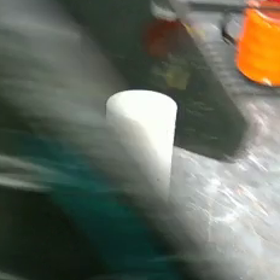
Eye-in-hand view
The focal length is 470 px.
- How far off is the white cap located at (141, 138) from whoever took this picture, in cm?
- 10.1 cm
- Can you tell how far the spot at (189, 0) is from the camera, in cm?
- 77.5 cm
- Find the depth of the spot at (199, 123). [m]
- 0.129 m
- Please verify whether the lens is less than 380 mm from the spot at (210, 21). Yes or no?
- No
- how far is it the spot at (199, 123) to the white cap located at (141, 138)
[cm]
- 3.3 cm
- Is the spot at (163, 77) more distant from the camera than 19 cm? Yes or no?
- No
